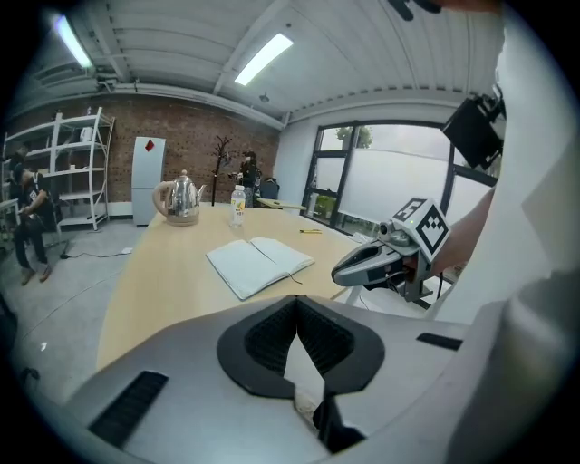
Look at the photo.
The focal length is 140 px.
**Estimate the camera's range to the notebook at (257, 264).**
0.36 m

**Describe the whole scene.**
A table holds a metal kettle, a bottle and an open notebook, with a hand-held gripper at its right side. Behind it are a brick wall, a pale fridge, white shelves and large windows. A person is sitting on the left side of the room.

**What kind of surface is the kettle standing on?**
A light wooden table

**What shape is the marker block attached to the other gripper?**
It is shaped like a cube with flat square faces.

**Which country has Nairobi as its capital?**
Kenya

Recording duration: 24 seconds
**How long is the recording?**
24 seconds

